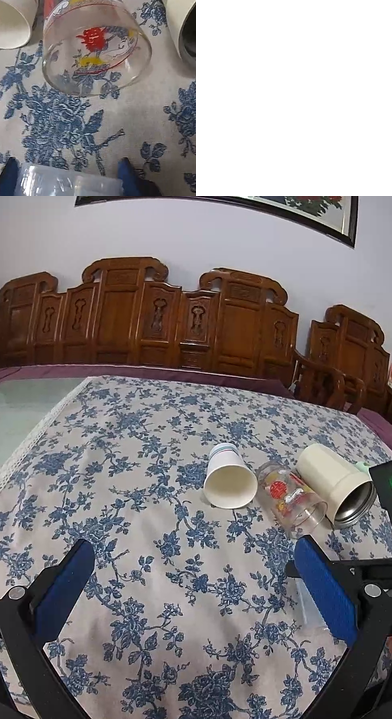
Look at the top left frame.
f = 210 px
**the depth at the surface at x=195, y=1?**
80 millimeters

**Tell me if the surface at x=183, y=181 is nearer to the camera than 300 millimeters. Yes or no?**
yes

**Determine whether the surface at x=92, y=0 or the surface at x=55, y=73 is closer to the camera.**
the surface at x=92, y=0

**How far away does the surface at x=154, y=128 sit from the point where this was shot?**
132 millimeters

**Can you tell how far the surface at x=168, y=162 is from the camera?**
121 millimeters

